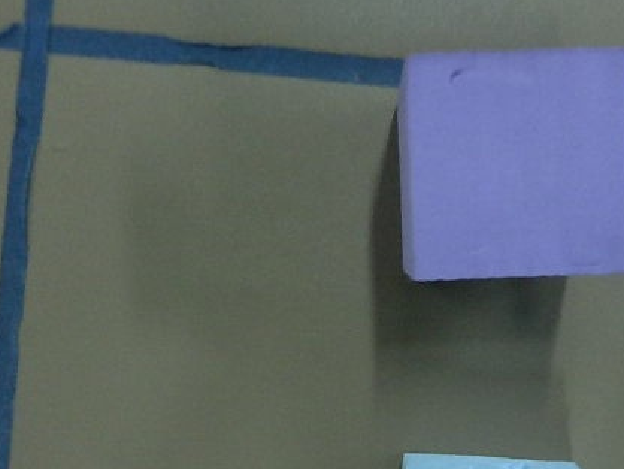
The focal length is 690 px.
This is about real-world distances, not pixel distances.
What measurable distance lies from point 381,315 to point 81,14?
0.488 feet

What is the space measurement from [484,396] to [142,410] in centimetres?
12.1

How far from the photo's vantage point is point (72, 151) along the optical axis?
251 millimetres

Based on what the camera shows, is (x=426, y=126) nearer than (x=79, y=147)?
Yes

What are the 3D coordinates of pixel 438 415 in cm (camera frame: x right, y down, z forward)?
(4.5, 6.4, 24.1)

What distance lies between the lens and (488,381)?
0.786 ft

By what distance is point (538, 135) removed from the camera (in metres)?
0.18

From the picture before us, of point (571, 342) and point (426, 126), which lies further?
point (571, 342)

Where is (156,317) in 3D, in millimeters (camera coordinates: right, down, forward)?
(-55, 29, 248)

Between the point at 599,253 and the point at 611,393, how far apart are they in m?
0.08

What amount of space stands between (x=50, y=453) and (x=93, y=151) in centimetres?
10.7

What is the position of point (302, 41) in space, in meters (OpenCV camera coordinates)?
(-0.003, -0.068, 0.245)

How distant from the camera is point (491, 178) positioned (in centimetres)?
18.1

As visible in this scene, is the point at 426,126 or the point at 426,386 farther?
the point at 426,386

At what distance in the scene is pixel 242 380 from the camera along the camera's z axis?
0.25m

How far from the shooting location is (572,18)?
0.783ft

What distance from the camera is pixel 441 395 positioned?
24.1 cm

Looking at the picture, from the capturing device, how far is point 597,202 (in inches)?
7.04

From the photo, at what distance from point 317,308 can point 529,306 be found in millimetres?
75

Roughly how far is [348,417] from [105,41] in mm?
157

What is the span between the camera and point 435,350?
24.1cm
